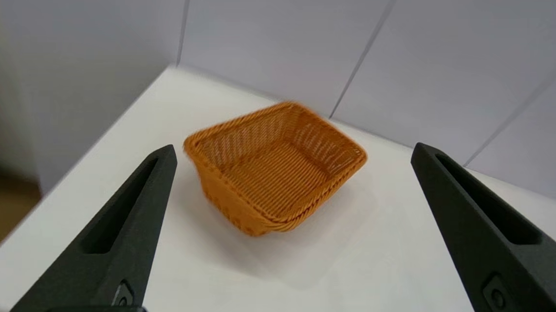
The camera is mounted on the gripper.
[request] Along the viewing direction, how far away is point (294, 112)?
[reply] 626 mm
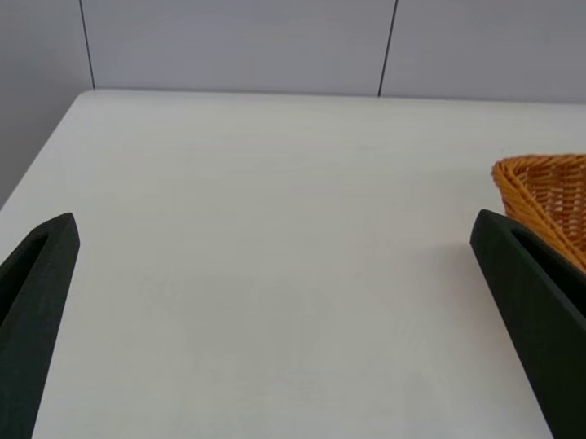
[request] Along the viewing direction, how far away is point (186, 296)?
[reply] 407 mm
